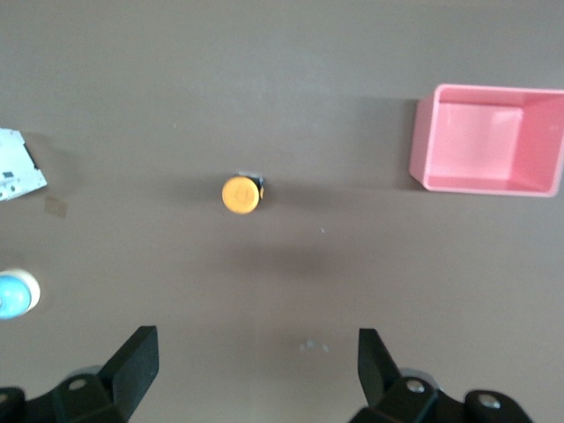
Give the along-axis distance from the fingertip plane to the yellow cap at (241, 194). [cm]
20.5 centimetres or so.
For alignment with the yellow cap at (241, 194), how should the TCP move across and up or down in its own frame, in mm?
Go 32 millimetres to the left and 56 millimetres up.
